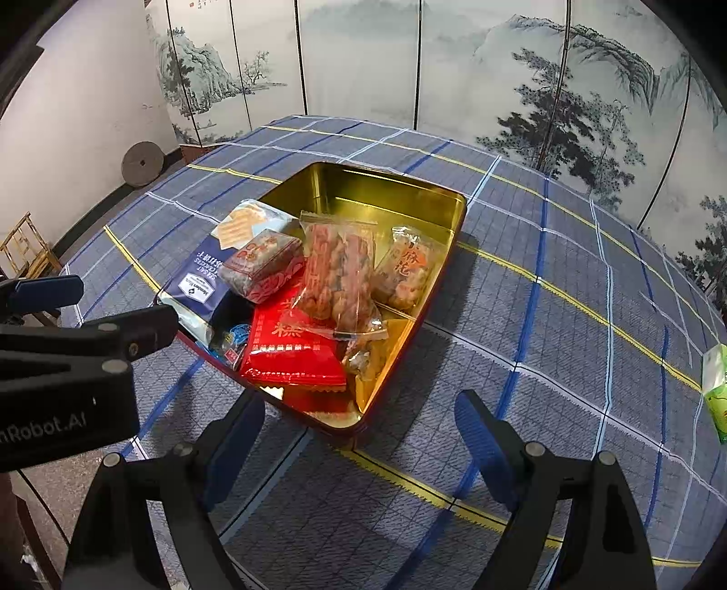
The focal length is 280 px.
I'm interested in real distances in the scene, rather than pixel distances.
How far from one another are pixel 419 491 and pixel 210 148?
212.8cm

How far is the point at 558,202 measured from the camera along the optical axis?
348 mm

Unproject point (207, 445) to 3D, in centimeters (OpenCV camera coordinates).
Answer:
(-4.5, 3.9, 6.8)

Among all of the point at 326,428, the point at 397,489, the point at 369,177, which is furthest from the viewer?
the point at 369,177

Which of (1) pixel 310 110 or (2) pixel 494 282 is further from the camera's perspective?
(1) pixel 310 110

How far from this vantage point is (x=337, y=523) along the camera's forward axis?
0.425 feet

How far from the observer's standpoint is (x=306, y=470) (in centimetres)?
15.1

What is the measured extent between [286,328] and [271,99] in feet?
4.801

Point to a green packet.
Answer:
(715,390)

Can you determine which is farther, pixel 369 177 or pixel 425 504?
pixel 369 177

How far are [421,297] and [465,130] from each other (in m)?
0.947

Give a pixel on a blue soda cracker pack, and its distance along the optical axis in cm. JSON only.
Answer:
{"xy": [200, 277], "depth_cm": 18.1}

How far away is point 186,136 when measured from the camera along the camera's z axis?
149.8 centimetres

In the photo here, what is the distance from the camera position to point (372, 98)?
34.45 inches

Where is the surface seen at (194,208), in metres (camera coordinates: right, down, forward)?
(-0.238, -0.153, 0.336)

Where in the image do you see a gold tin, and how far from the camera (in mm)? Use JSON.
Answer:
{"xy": [359, 181], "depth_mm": 284}

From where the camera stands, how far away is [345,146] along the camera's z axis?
0.438m

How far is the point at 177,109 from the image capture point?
50.62 inches

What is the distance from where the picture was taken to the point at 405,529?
0.125 metres

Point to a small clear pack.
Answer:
[263,263]

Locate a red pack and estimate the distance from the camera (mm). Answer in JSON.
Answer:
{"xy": [291, 354], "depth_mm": 150}

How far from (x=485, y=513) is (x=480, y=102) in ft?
3.529
